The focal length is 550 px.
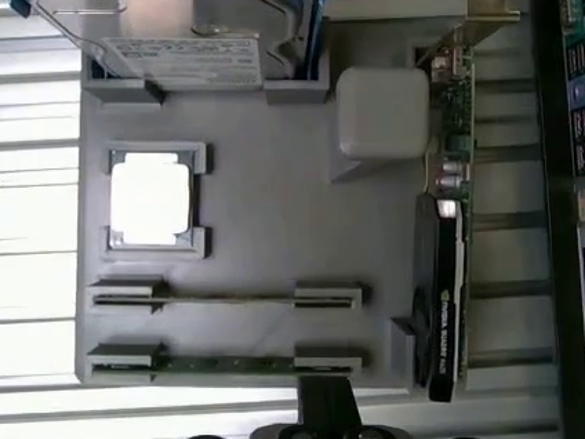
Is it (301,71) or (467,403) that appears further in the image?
(467,403)

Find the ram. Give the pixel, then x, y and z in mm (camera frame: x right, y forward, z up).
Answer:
(226,363), at (-36, 300, -78)

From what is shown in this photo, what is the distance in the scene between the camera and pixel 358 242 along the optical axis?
0.310 metres

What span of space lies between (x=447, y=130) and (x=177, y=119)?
0.150 metres

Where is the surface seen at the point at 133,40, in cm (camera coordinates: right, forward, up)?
(-6.4, 21.3, 7.2)

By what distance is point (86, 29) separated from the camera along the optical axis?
0.199 m

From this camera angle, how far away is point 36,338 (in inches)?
12.43

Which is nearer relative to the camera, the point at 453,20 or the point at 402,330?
the point at 402,330

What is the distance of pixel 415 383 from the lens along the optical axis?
270mm

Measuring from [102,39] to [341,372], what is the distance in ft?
0.650

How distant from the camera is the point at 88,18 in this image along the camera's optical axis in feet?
0.615

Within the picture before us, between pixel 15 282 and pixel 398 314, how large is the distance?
0.222m

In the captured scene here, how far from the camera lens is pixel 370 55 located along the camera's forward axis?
0.312m

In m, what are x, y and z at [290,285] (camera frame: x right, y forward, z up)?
(-0.001, 0.309, -0.037)

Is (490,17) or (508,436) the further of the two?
(508,436)

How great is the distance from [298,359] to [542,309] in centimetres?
14.8

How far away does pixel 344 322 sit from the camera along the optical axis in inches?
12.18

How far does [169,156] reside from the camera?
0.296 m
